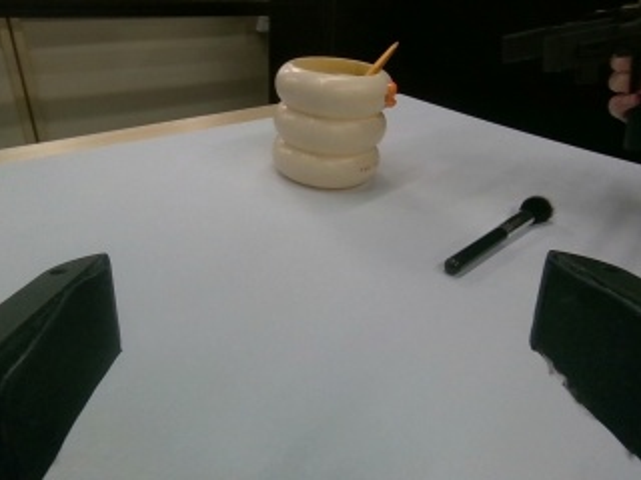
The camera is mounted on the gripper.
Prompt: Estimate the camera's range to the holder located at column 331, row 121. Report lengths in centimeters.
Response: About 36.3 centimeters from the camera.

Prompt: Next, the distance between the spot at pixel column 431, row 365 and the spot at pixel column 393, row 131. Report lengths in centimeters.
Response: Approximately 38.9 centimeters.

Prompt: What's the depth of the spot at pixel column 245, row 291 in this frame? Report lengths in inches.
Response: The camera is 10.4 inches from the spot at pixel column 245, row 291.

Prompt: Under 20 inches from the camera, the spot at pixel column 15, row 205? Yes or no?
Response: Yes

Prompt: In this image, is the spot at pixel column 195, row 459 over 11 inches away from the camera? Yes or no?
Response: No

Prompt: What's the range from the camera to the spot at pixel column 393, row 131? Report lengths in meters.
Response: About 0.564 meters from the camera.

